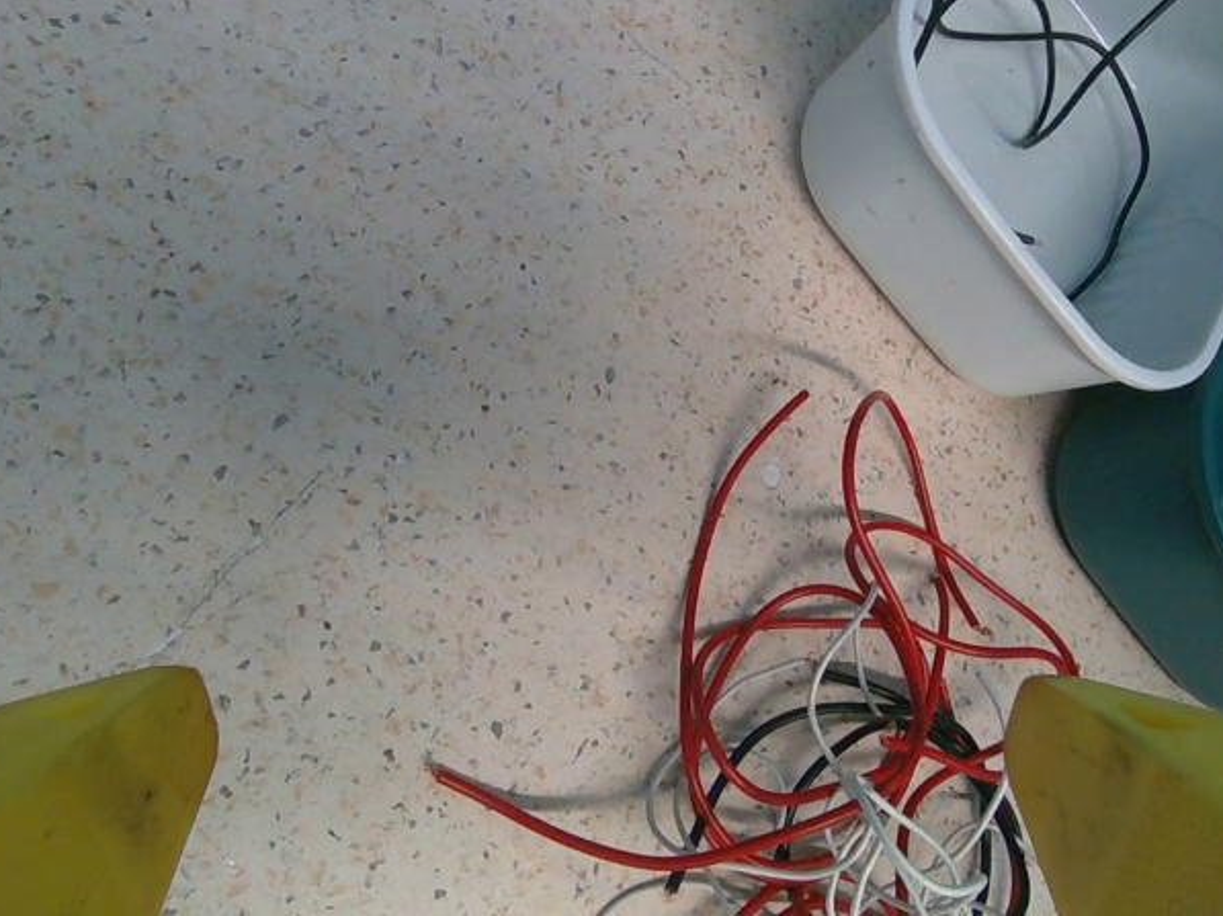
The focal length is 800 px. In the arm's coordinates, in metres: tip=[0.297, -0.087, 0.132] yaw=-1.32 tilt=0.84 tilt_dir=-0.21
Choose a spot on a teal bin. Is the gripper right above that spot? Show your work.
Teal bin: at (1154, 466)
Going straight down, the gripper lands at: (393, 670)
Gap right in the image ≈ 0.239 m
Gap up in the image ≈ 0.065 m
Image right, in the arm's axes = (cos(yaw), sin(yaw)) = (cos(-1.32), sin(-1.32)) = (0.248, -0.969)
Image up, in the arm's axes = (-sin(yaw), cos(yaw)) = (0.969, 0.248)
Move = gap right · image right + gap up · image up = 0.239 · (0.248, -0.969) + 0.065 · (0.969, 0.248) = (0.122, -0.215) m
Target = tip + move = (0.297, -0.087) + (0.122, -0.215) = (0.419, -0.302) m
Distance to move = √(0.122² + (-0.215)²) = 0.247 m
Lined up (within 0.02 m)? 0.247 ≥ 0.02, so no
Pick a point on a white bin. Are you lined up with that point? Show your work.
White bin: at (920, 179)
Going straight down, the gripper lands at: (393, 670)
Gap right in the image ≈ 0.137 m
Gap up in the image ≈ 0.144 m
Image right, in the arm's axes = (cos(yaw), sin(yaw)) = (cos(-1.32), sin(-1.32)) = (0.248, -0.969)
Image up, in the arm's axes = (-sin(yaw), cos(yaw)) = (0.969, 0.248)
Move = gap right · image right + gap up · image up = 0.137 · (0.248, -0.969) + 0.144 · (0.969, 0.248) = (0.174, -0.097) m
Target = tip + move = (0.297, -0.087) + (0.174, -0.097) = (0.471, -0.184) m
Distance to move = √(0.174² + (-0.097)²) = 0.199 m
Lined up (within 0.02 m)? 0.199 ≥ 0.02, so no
